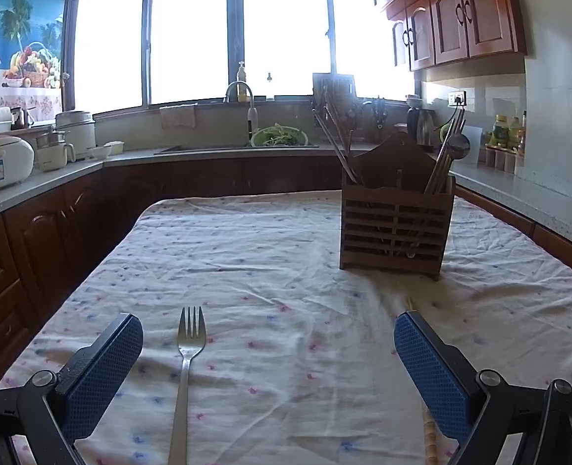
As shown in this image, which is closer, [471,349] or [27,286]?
[471,349]

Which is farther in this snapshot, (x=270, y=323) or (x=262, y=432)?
(x=270, y=323)

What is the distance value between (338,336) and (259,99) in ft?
5.889

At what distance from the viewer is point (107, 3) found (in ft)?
5.074

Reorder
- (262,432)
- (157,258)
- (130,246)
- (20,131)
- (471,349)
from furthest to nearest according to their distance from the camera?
(20,131)
(130,246)
(157,258)
(471,349)
(262,432)

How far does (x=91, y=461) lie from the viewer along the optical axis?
0.435ft

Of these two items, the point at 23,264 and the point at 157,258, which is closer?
the point at 157,258

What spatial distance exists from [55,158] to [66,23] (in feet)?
4.635

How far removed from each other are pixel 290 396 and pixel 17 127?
1.889 m

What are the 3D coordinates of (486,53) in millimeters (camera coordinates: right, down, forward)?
(808, -692, 858)

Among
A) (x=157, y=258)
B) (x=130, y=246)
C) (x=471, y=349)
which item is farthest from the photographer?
(x=130, y=246)

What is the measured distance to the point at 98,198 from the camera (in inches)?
50.98

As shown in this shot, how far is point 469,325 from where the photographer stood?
0.281m

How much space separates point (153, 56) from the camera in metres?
1.785

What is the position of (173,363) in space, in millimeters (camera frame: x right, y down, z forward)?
(-98, 117, 240)

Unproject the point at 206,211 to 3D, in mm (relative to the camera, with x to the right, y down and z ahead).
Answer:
(-171, -44, 646)

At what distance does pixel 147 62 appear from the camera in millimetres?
1774

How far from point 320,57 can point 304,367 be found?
2103 mm

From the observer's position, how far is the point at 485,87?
1233 millimetres

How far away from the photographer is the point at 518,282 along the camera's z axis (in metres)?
0.339

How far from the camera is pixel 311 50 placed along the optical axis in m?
1.845

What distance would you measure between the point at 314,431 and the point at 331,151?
1.297 metres

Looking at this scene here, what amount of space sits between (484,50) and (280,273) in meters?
1.210
